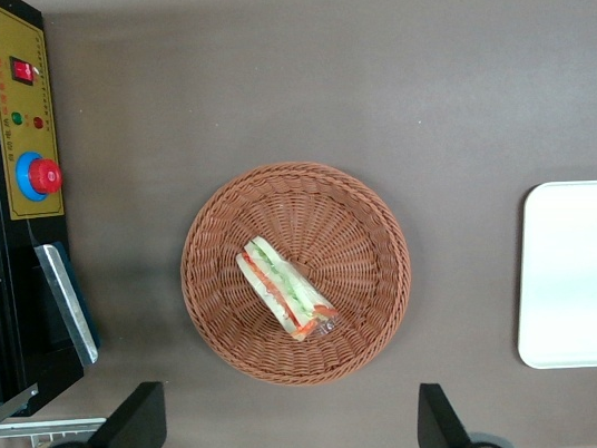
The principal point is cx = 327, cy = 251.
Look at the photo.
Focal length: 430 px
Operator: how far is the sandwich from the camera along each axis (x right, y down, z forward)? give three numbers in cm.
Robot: (-4.6, 4.5, 50.9)
